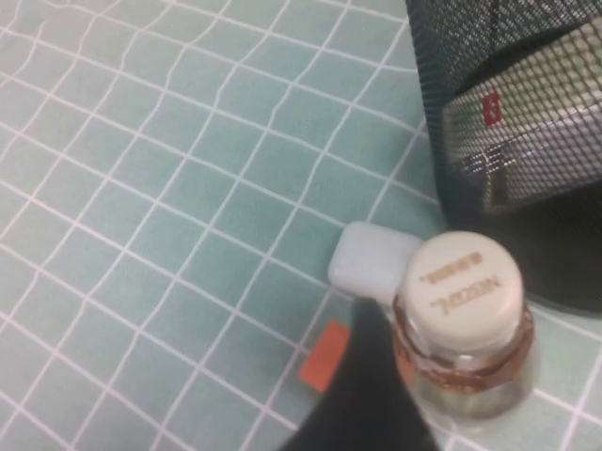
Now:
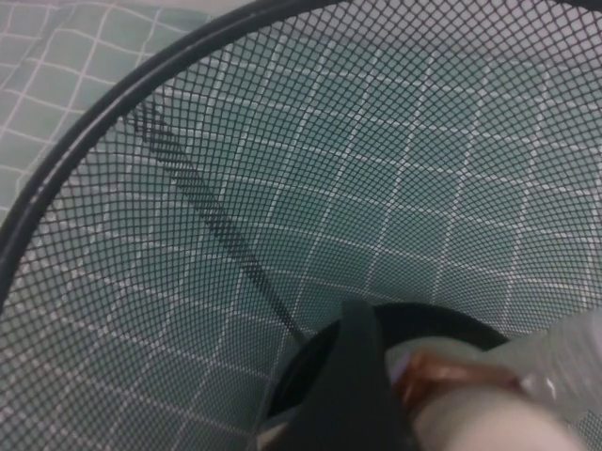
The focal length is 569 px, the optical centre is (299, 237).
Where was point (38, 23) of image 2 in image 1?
out of view
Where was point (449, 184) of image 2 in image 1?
out of view
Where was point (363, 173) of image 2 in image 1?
out of view
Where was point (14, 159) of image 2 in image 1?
out of view
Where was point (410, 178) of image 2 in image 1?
out of view
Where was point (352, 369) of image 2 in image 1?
on the gripper
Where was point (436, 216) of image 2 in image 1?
out of view
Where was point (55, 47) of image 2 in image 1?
out of view
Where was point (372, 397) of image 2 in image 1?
on the gripper
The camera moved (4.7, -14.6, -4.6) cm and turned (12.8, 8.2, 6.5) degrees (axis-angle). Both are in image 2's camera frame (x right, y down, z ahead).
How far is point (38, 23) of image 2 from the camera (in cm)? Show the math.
Same point in image 1: out of view, so can't triangulate
Depth ≈ 47.6 cm
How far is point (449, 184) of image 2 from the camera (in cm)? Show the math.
Same point in image 1: out of view, so can't triangulate
Depth ≈ 41.5 cm
